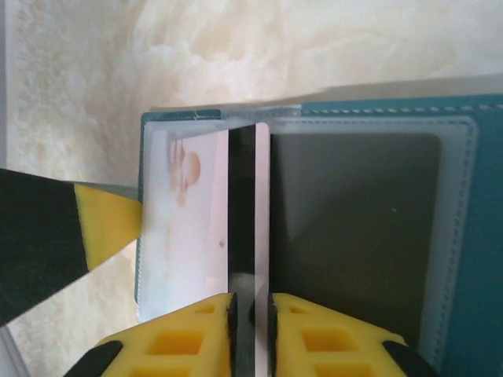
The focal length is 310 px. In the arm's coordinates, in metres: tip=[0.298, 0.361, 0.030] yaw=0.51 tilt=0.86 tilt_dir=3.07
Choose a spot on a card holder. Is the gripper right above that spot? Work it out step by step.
Card holder: pixel (479, 236)
Spot straight below the gripper: (257, 307)
Offset right in the image ≈ 0.054 m
Offset up in the image ≈ 0.026 m
Image right, in the arm's axes = (cos(yaw), sin(yaw)) = (cos(0.51), sin(0.51)) = (0.873, 0.488)
Image up, in the arm's axes = (-sin(yaw), cos(yaw)) = (-0.488, 0.873)
Move = offset right · image right + offset up · image up = 0.054 · (0.873, 0.488) + 0.026 · (-0.488, 0.873) = (0.034, 0.049) m
Target = tip + move = (0.298, 0.361) + (0.034, 0.049) = (0.332, 0.410) m
Distance to move = √(0.034² + 0.049²) = 0.060 m
Lined up (within 0.02 m)? 0.060 ≥ 0.02, so no
